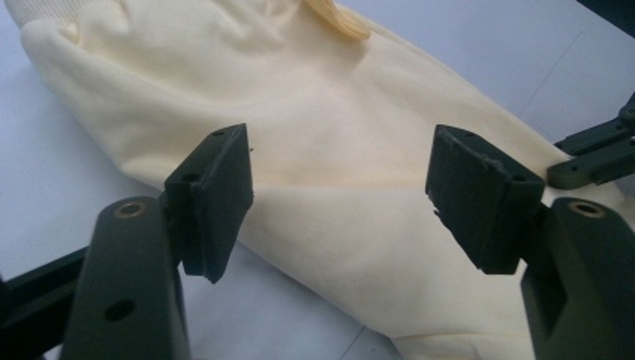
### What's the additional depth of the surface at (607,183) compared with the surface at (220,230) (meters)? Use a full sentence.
The range offset of the surface at (607,183) beyond the surface at (220,230) is 0.143 m.

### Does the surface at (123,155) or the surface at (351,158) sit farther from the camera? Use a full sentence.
For the surface at (123,155) versus the surface at (351,158), the deeper object is the surface at (351,158).

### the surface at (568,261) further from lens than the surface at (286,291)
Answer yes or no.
no

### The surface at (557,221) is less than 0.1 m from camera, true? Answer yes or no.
yes

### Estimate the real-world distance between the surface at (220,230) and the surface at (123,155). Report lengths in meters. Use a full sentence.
Going straight from the surface at (220,230) to the surface at (123,155) covers 0.078 m.

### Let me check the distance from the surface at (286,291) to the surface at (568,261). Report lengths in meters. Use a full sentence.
The straight-line distance between the surface at (286,291) and the surface at (568,261) is 0.109 m.

